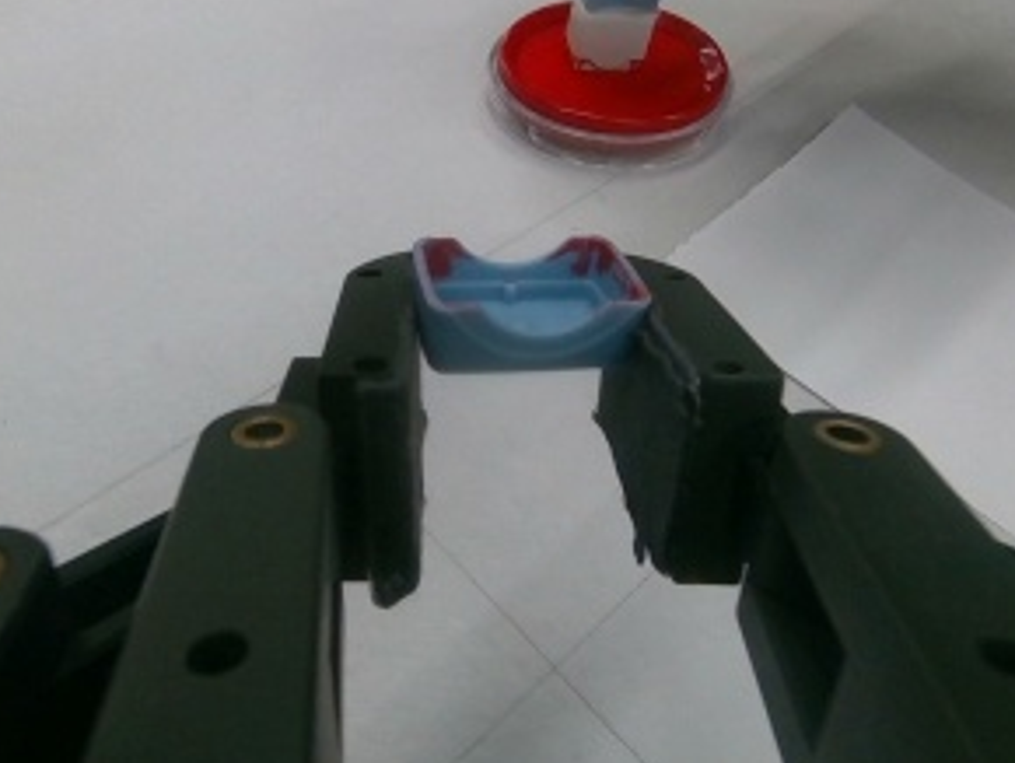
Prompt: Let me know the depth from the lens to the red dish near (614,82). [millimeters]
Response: approximately 247 mm

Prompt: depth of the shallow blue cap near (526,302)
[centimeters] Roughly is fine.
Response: approximately 10 cm

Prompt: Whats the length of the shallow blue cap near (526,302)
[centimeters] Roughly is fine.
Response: approximately 3 cm

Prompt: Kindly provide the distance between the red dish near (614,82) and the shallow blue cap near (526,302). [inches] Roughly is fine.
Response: approximately 7 in

